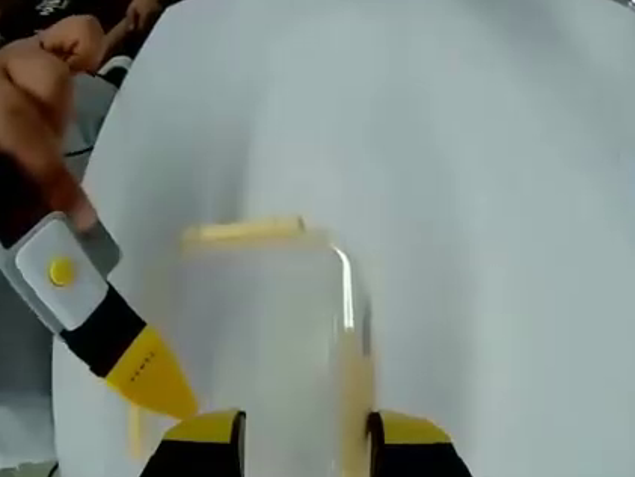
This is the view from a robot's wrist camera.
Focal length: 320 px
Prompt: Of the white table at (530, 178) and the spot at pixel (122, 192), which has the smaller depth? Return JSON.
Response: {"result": "white table at (530, 178)"}

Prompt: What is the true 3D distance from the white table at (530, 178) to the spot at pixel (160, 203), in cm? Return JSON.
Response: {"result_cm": 31}

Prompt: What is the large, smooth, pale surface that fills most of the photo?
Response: A white table

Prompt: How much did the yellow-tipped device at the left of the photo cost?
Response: The photo doesn't show its price, so I can't tell.

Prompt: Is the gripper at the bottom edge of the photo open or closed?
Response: Open

